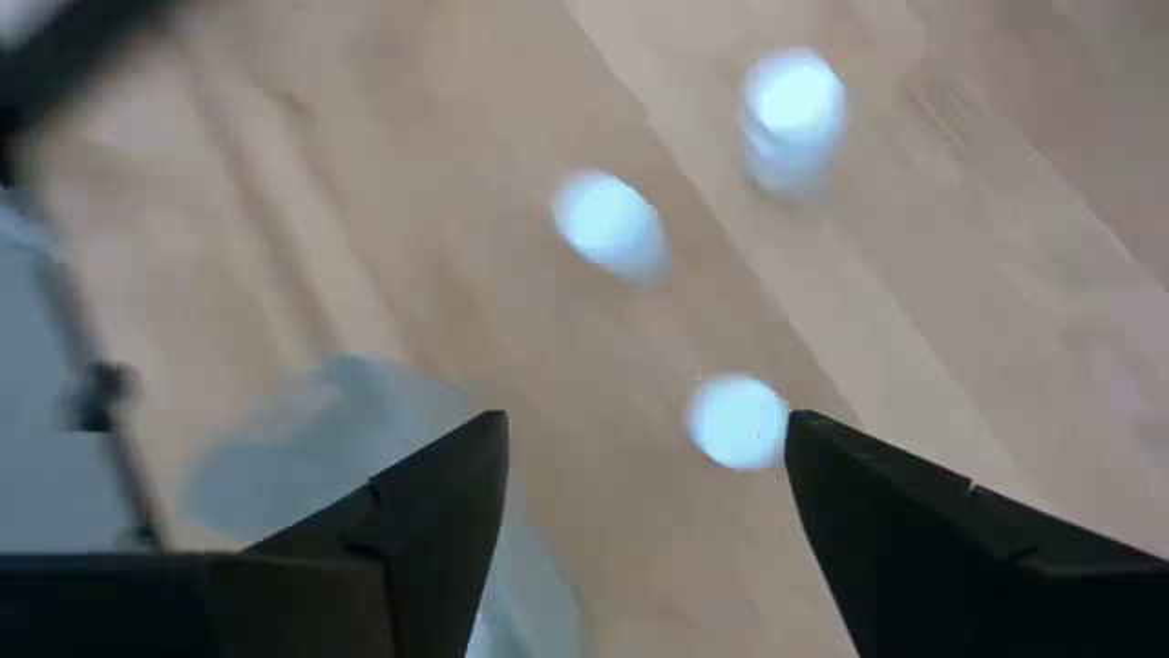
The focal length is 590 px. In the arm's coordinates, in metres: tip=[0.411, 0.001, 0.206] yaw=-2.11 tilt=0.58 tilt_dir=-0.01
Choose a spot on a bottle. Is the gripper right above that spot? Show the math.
Bottle: pixel (738, 421)
Where the gripper would land: (721, 420)
Error right in the picture ≈ 0.007 m
Error up in the picture ≈ 0.000 m
Picture right, in the arm's axes = (cos(yaw), sin(yaw)) = (cos(-2.11), sin(-2.11)) = (-0.513, -0.858)
Picture up, in the arm's axes = (-sin(yaw), cos(yaw)) = (0.858, -0.513)
Move = error right × picture right + error up × picture up = 0.007 × (-0.513, -0.858) + 0.000 × (0.858, -0.513) = (-0.004, -0.006) m
Target = tip + move = (0.411, 0.001) + (-0.004, -0.006) = (0.407, -0.005) m
Distance to move = √((-0.004)² + (-0.006)²) = 0.007 m
Lined up (within 0.02 m)? 0.007 < 0.02, so yes
